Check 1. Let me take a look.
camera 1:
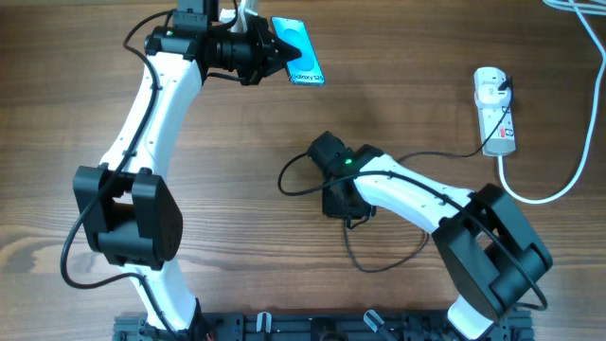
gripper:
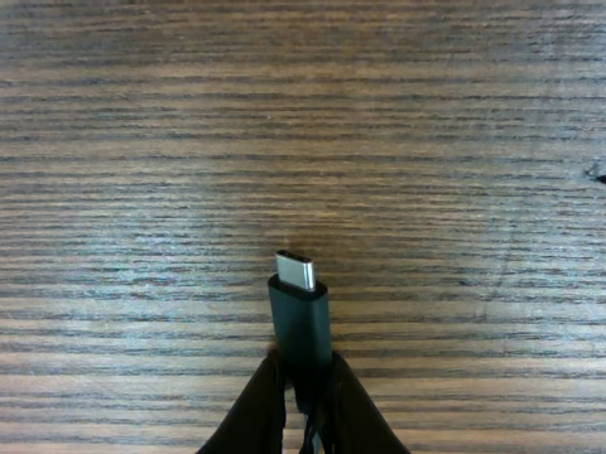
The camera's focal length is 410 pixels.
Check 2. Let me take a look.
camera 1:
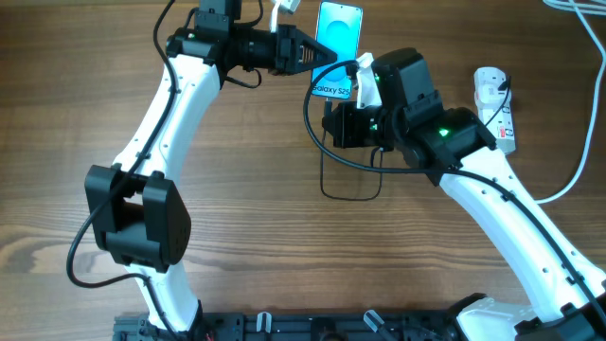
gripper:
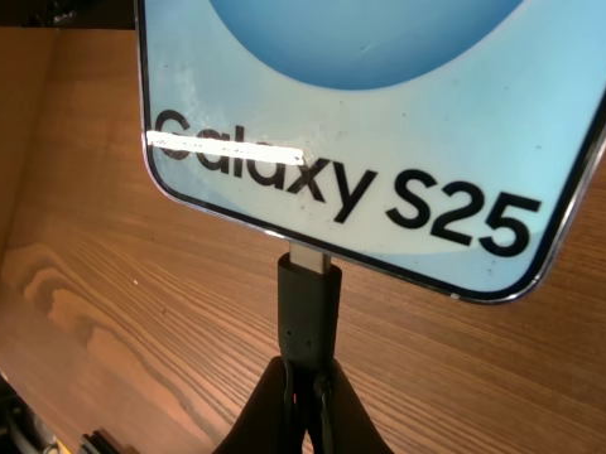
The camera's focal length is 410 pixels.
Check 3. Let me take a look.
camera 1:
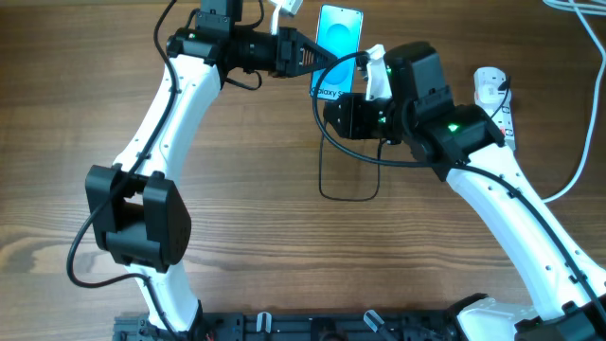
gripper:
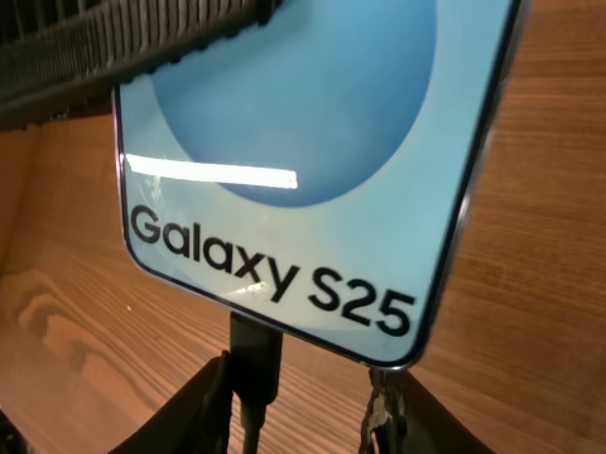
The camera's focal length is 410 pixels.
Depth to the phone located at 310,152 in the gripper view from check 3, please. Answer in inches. 2.7 in
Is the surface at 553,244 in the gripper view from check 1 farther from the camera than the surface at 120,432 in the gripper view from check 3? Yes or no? No
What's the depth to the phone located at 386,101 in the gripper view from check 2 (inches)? 2.2 in
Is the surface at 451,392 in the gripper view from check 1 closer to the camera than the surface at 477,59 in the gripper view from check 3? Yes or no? No
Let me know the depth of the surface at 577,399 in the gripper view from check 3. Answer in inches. 10.1 in
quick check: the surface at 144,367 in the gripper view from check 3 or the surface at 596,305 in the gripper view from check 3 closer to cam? The surface at 596,305 in the gripper view from check 3
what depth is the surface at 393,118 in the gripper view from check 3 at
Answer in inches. 2.4 in
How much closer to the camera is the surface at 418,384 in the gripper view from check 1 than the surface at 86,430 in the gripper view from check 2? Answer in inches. 17.3 in
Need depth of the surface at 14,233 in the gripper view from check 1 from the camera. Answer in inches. 3.3 in
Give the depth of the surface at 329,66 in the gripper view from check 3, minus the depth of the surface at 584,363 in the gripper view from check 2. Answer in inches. -7.5 in
